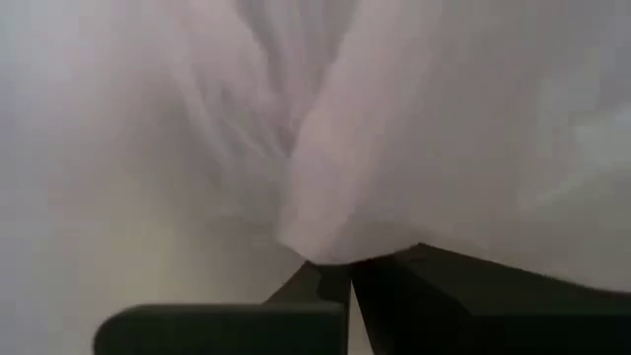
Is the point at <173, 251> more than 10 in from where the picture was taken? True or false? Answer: False.
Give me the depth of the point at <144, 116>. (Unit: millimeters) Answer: About 128 mm.
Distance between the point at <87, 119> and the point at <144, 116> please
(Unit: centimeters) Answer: About 2.2 cm.
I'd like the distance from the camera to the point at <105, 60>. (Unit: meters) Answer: About 0.122 m.
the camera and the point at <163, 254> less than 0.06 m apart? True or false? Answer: False.
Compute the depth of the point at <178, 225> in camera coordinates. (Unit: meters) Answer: About 0.136 m.
